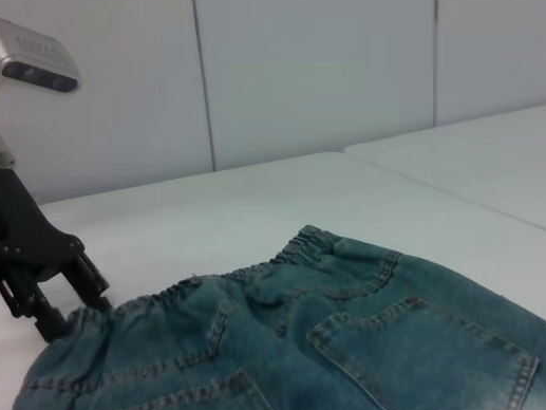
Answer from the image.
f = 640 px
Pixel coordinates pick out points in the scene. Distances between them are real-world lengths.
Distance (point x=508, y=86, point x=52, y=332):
0.830 m
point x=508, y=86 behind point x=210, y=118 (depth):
0.153 m
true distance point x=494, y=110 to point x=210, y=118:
0.484 m
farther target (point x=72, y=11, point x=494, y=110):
point x=494, y=110
